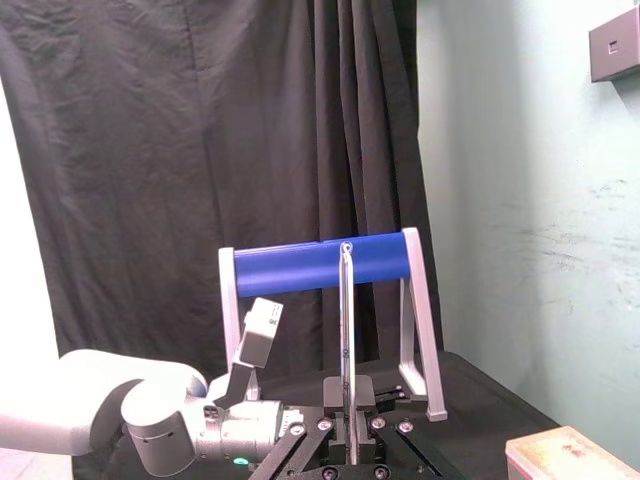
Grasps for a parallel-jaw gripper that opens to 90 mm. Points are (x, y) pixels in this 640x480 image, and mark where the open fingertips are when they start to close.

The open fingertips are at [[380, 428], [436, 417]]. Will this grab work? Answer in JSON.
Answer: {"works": true}

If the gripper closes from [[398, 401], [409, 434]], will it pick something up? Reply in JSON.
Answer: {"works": true}

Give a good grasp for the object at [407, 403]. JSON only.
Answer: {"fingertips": [[369, 424], [439, 413]]}

